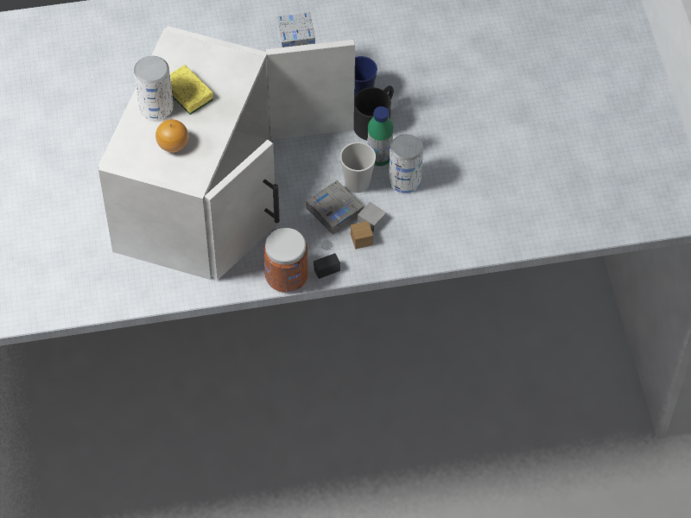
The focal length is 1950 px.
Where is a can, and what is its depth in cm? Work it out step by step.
Location: (405, 163)
Edge pixels: (390, 162), (422, 164)
Size in pixels = √((422 - 390)² + (164 - 162)²) = 32 px
True size ≈ 6.4 cm
Distance from the camera = focal length · true size / size in pixels = 1950 · 6.4 / 32 = 390.0 cm
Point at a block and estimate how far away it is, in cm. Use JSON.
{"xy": [372, 216], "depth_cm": 391.5}
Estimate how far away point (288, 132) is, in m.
4.028
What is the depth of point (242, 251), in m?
3.870
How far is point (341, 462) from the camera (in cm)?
464.2
